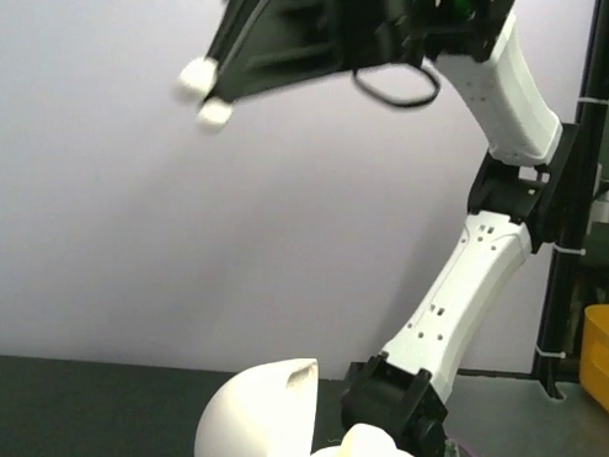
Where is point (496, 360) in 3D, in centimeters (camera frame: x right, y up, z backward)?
(29.7, -20.4, -79.6)

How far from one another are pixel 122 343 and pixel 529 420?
0.60 m

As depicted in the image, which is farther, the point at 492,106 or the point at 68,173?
the point at 68,173

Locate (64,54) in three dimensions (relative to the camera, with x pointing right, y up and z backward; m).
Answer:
(-0.319, 0.232, -0.758)

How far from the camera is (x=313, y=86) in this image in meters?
0.74

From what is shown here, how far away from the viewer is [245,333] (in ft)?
2.68

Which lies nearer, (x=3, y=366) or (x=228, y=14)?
(x=228, y=14)

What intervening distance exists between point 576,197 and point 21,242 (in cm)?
79.5

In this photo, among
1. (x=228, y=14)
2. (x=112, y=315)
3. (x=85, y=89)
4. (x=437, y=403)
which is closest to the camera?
(x=228, y=14)

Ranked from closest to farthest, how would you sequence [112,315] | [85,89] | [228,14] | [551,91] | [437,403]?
[228,14] → [437,403] → [551,91] → [85,89] → [112,315]

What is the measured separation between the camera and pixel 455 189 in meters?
0.75

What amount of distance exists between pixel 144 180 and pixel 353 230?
304 millimetres

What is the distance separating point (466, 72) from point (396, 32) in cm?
17.6

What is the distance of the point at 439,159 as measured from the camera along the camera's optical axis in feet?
2.43

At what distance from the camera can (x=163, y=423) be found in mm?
650

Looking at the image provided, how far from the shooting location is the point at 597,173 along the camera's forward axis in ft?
2.28

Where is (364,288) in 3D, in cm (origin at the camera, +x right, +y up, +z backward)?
(9.1, -9.0, -78.8)

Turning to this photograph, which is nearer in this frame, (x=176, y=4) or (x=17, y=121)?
(x=176, y=4)

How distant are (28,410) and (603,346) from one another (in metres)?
0.74

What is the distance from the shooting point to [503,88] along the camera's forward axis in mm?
441

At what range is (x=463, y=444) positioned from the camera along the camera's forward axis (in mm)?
619

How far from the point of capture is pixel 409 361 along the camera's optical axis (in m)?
0.46

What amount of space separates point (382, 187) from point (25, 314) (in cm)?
56.6
